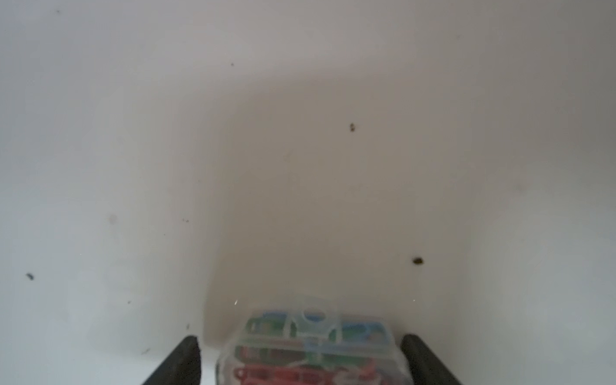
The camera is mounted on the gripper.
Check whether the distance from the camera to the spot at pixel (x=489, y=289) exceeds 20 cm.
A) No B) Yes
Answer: A)
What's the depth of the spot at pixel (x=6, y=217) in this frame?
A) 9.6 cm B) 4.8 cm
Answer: A)
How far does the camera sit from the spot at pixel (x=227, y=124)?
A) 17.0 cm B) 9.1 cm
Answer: B)
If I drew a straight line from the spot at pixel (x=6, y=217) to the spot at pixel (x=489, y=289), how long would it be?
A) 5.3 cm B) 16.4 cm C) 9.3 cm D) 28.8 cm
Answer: B)
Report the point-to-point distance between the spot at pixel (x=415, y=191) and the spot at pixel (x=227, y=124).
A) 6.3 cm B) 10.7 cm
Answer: A)
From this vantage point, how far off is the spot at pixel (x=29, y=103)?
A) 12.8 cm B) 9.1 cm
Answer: B)
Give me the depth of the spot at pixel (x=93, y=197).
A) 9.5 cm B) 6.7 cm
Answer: A)
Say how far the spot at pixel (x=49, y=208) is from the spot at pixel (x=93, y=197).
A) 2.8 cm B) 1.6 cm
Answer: B)
